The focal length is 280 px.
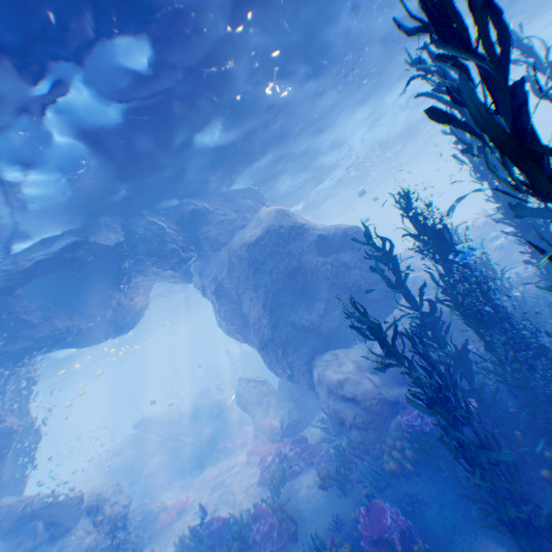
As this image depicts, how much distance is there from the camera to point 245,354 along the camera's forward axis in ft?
113

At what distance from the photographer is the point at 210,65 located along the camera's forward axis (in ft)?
25.1

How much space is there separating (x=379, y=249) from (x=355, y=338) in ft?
22.8

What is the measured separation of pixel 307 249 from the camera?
38.8 ft

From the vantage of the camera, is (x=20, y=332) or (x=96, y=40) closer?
(x=96, y=40)

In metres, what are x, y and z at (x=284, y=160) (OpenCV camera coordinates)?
(0.46, -6.50, 15.59)

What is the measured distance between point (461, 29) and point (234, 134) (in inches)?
396

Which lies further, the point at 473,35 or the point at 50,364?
the point at 50,364

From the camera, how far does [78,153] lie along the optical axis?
775 cm

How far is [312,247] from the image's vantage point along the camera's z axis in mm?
11820

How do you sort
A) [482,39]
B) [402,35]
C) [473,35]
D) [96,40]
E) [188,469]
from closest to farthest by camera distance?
1. [482,39]
2. [96,40]
3. [402,35]
4. [473,35]
5. [188,469]

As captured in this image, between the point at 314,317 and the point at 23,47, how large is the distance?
37.6ft

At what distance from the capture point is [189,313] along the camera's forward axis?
48.2 meters

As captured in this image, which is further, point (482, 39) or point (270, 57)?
point (270, 57)

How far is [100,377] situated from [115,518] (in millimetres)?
56625

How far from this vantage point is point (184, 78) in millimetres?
7551

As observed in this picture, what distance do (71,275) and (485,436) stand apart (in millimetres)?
13745

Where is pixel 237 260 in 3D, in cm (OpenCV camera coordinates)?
(-178, -70, 1284)

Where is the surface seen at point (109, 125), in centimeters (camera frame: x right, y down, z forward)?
(-454, -411, 754)

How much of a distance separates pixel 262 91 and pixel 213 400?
80.2 feet

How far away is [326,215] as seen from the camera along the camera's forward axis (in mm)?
38375

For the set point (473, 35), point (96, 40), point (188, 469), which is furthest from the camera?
point (188, 469)

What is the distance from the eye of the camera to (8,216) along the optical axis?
327 inches
